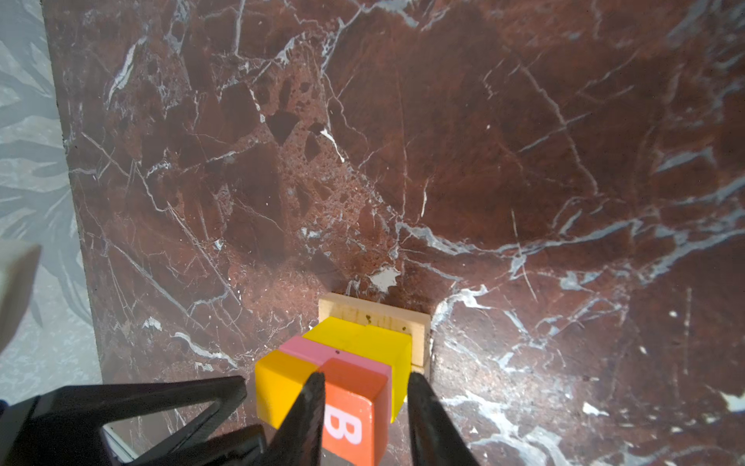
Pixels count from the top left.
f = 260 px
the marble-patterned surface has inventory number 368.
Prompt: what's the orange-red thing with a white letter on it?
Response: it's a toy block with the letter b on it.

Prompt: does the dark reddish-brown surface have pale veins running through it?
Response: yes, pale veins run all across it.

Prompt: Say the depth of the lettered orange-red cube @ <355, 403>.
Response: approximately 4.0 inches

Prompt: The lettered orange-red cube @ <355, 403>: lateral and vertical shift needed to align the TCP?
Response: 0.1 inches left; 0.5 inches down

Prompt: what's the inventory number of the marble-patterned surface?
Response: 368

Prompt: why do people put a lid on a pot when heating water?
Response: a lid keeps the heat in so the water boils faster.

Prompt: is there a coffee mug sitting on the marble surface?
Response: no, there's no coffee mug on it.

